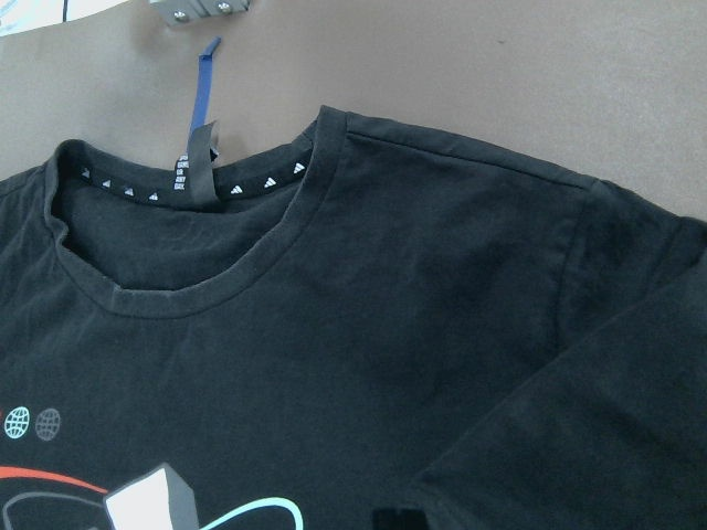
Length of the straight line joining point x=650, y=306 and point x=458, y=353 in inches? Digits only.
3.1
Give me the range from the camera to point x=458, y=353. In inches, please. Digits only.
9.1
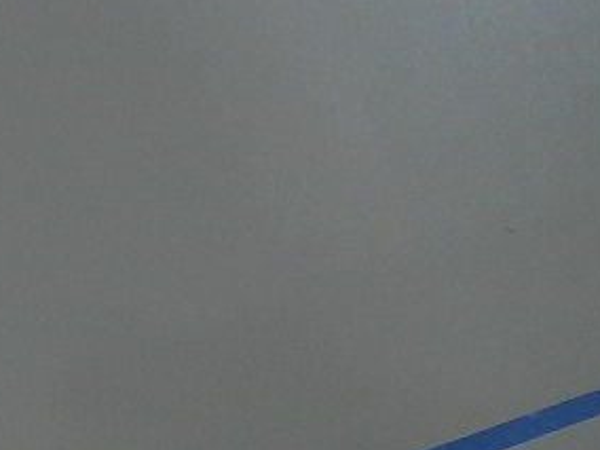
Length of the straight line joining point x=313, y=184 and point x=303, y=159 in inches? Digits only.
0.5
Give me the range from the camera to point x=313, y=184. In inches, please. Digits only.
16.8
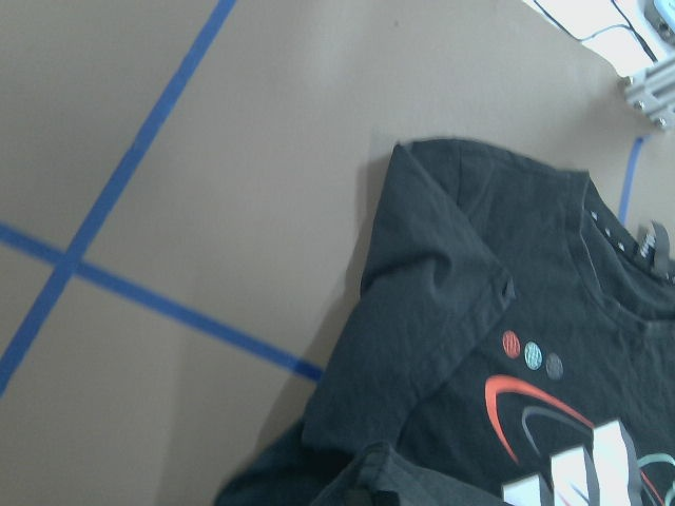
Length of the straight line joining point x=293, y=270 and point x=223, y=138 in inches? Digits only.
4.0
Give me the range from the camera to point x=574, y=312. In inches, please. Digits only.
16.6
